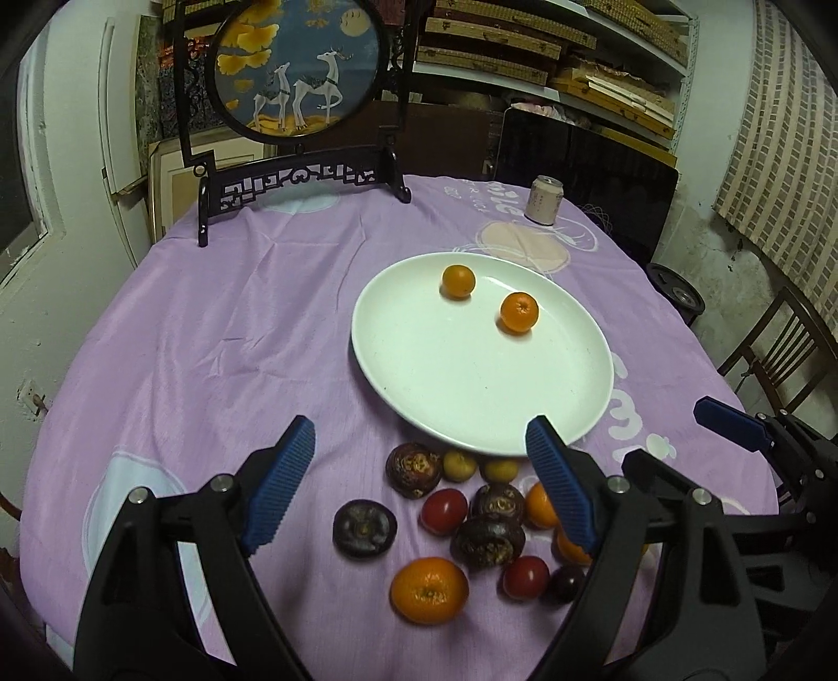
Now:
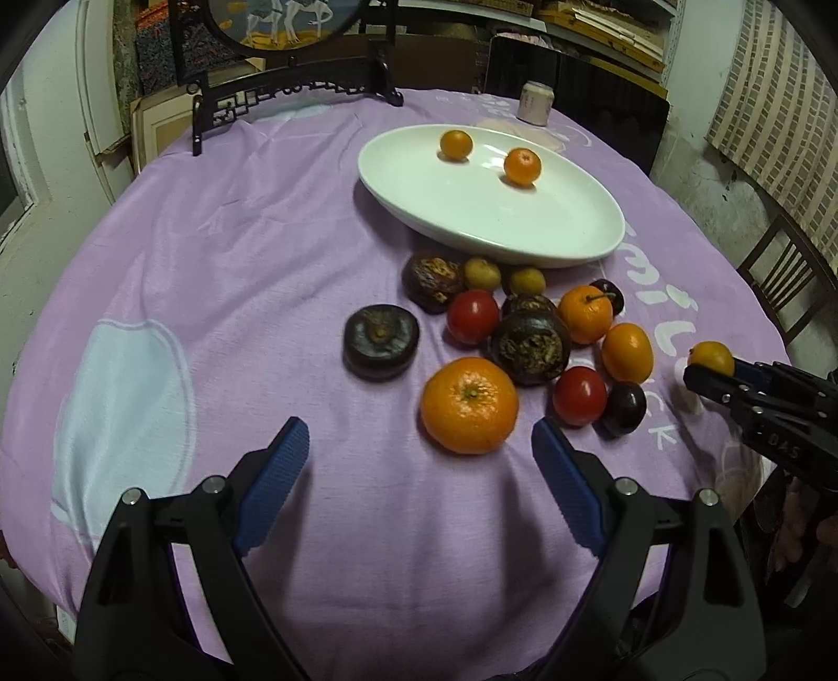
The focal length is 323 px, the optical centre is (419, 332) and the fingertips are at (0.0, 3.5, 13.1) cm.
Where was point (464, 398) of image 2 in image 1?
[423, 595]
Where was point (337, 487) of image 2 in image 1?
[327, 632]
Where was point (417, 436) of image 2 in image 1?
[389, 605]
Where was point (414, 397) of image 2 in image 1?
[389, 576]
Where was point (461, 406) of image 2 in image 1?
[420, 601]
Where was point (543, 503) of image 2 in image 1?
[482, 653]
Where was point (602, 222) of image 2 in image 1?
[592, 376]
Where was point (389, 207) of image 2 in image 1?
[377, 392]
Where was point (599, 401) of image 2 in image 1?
[540, 585]
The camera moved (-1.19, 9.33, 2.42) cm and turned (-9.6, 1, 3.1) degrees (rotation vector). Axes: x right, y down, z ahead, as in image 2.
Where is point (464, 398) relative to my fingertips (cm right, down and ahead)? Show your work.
Match in image 1: (423, 595)
Lens distortion: too large to triangulate
Depth ≈ 13.2 cm
Right of the camera = (x - centre x) · depth / focal length = (464 - 419) · 13.2 / 323 = 1.8 cm
Down from the camera = (y - centre y) · depth / focal length = (398 - 332) · 13.2 / 323 = 2.7 cm
Offset = (right, down, depth) - fingertips = (1.8, 2.7, 13.2) - (0.0, 3.5, 13.1) = (1.8, -0.8, 0.1) cm
Would closing now pinch that exact spot? yes
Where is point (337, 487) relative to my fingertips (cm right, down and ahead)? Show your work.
Match in image 1: (327, 632)
Lens distortion: too large to triangulate
Depth ≈ 12.9 cm
Right of the camera ≈ -3.7 cm
Down from the camera ≈ 7.0 cm
Offset = (right, down, depth) - fingertips = (-3.7, 7.0, 12.9) - (0.0, 3.5, 13.1) = (-3.7, 3.5, -0.2) cm
Would closing now pinch that exact spot? no
